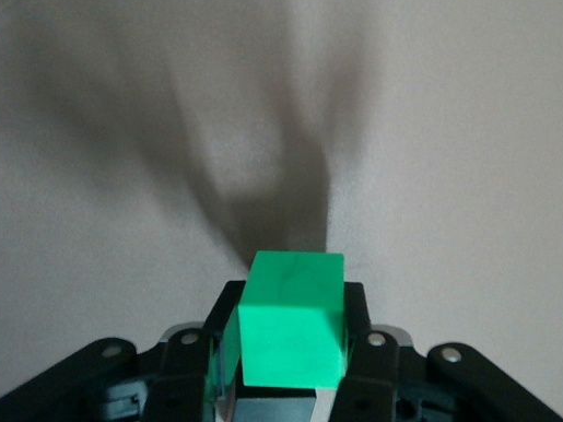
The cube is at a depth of 13.4 cm.
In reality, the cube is 3.4 cm wide.
